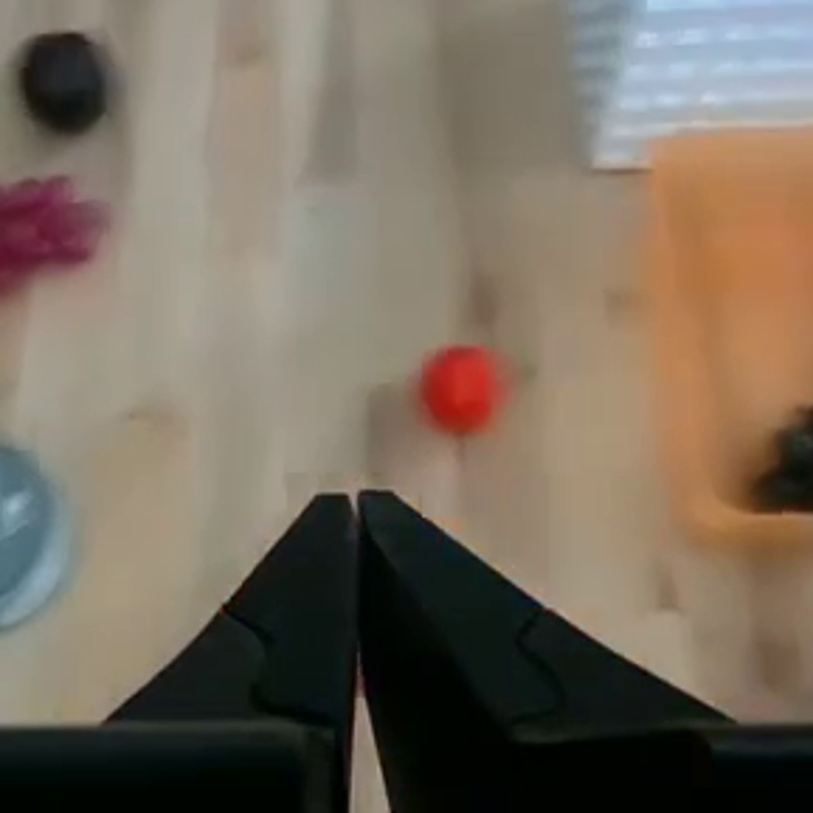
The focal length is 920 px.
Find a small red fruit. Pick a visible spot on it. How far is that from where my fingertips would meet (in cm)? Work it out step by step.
Where the fingertips would meet: at (371, 544), depth ≈ 10.9 cm
Small red fruit: at (459, 383), depth ≈ 40.3 cm
Forward = object depth - fingertip depth = 40.3 - 10.9 = 29.4 cm
Right of the fingertips ≈ 6.7 cm
Down from the fingertips ≈ -2.1 cm
Total distance = √(forward² + right² + down²) = √(29.4² + 6.7² + (-2.1)²) = 30.2 cm
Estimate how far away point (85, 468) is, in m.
0.44
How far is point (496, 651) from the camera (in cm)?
6.9
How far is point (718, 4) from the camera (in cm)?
38.9
